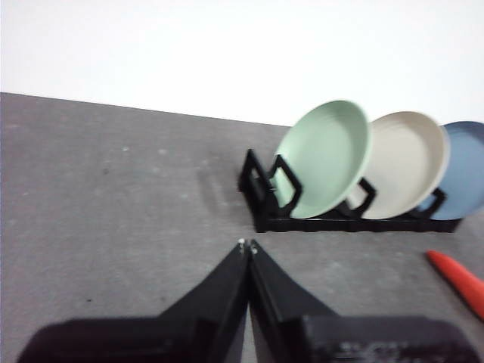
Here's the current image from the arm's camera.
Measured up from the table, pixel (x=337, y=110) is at 162 millimeters.
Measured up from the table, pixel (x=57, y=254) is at 0 millimeters.
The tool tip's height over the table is 223 millimeters.
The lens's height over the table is 312 millimeters.
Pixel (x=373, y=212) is 37 millimeters above the table.
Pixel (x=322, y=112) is 147 millimeters above the table.
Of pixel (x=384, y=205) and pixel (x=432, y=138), pixel (x=384, y=205) is lower.
